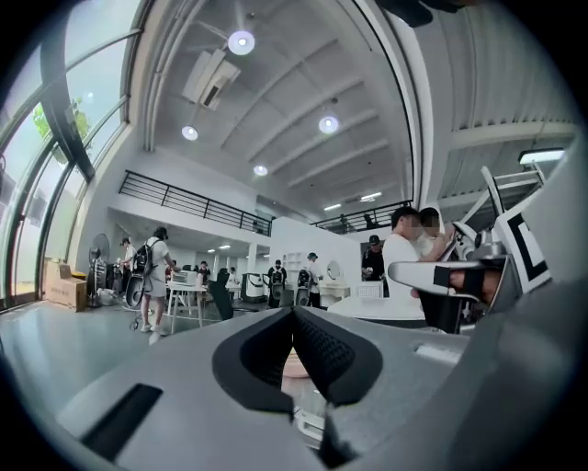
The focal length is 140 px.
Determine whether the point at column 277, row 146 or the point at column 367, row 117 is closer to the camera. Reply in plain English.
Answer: The nearer one is the point at column 367, row 117.
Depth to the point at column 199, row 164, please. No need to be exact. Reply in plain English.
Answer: Approximately 14 feet.
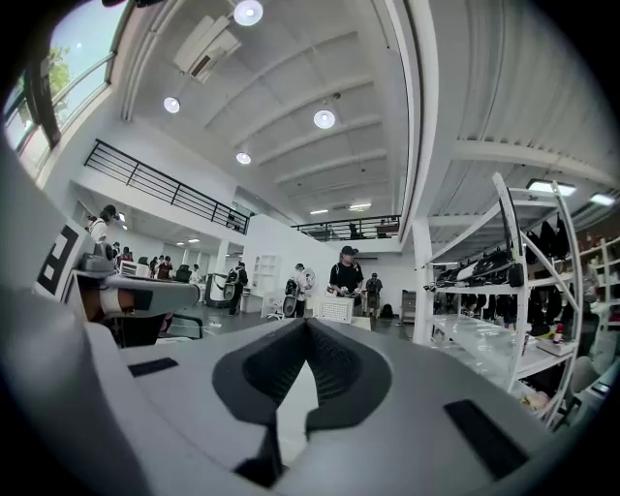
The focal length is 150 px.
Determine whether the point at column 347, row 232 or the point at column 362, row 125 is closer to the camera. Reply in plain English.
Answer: The nearer one is the point at column 362, row 125.
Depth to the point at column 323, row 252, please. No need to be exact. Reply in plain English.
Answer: Approximately 13 feet.
